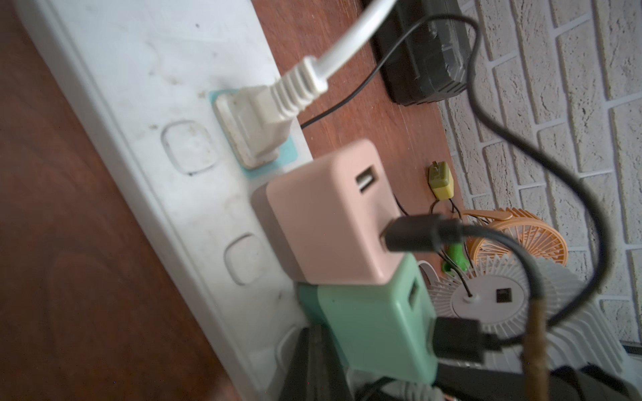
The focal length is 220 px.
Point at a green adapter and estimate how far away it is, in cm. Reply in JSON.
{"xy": [398, 320], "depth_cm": 7.7}
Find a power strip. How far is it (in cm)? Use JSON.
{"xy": [139, 59], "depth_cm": 7.0}
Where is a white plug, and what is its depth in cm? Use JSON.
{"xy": [257, 113], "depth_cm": 8.2}
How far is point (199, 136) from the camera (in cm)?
7.8
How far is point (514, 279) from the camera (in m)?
0.202
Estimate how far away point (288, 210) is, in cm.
8.2
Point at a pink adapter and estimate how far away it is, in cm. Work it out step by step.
Location: (333, 205)
Edge pixels: (319, 158), (355, 284)
Size in the image = sqrt((355 - 319)**2 + (284 - 158)**2) = 131 px
Physical size ~ 4.4 cm
Depth = focal length * physical size / size in the image = 220 * 4.4 / 131 = 7.4 cm
